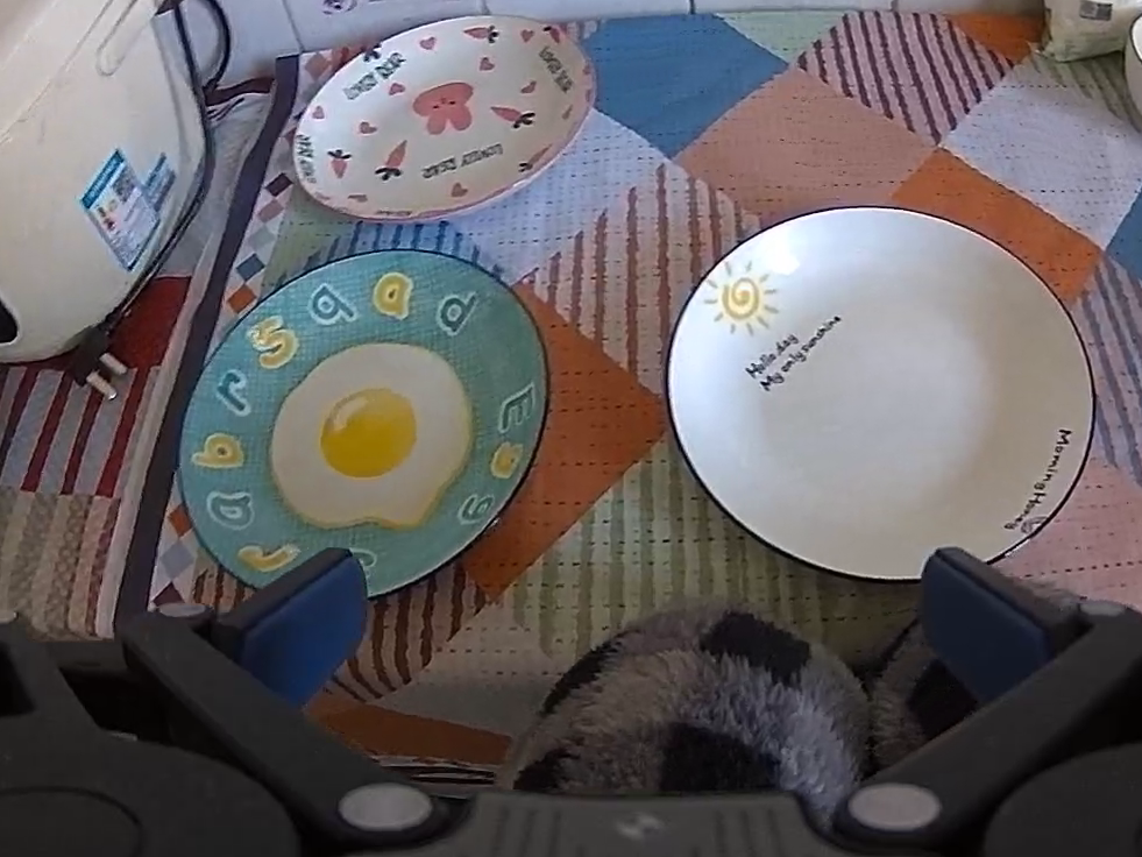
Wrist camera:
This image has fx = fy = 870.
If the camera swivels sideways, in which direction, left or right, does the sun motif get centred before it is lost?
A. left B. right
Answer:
B
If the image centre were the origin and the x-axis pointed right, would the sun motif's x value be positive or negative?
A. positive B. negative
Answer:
A
